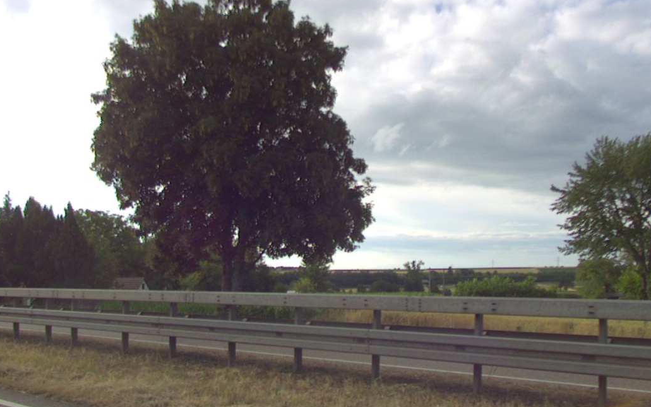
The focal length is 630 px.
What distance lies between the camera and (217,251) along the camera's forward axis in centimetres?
3098

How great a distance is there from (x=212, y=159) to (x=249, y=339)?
13.5 metres

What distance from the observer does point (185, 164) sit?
86.8ft

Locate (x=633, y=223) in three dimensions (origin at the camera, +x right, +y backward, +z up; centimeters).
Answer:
(2690, -5900, -185)

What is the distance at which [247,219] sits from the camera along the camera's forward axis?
22707mm

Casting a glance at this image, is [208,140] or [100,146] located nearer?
[208,140]

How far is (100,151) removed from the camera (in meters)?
24.7

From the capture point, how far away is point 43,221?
47522 millimetres

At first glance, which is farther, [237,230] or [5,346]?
[237,230]

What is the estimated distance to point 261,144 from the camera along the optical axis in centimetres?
2449

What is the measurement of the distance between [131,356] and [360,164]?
1720 centimetres

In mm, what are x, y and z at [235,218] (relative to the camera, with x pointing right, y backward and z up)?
(-3661, -24990, -569)

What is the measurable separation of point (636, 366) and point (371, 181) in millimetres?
19928

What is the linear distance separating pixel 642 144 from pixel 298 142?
124 feet

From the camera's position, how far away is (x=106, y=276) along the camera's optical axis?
6641 cm

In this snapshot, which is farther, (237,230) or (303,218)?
(237,230)

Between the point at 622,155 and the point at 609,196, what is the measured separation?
26.6ft

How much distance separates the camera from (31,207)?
48.9 m

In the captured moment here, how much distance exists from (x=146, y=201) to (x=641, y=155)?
135 ft

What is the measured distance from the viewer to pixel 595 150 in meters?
55.2

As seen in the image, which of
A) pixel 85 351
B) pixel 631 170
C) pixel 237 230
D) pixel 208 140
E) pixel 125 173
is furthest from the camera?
pixel 631 170

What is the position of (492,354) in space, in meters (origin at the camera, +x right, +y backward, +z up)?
(1.81, -7.02, -1.62)

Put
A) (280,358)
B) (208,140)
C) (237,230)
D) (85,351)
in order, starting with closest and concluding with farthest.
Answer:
(280,358)
(85,351)
(208,140)
(237,230)
